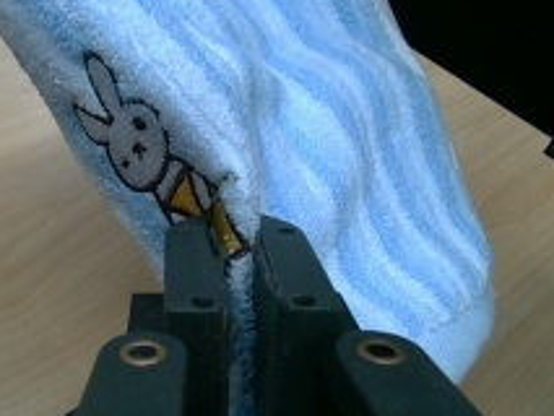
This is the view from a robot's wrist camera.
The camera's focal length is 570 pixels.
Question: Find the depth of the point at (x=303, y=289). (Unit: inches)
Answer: 3.3

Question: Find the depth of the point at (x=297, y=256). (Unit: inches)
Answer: 3.7

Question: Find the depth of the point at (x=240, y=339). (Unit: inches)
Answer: 3.8

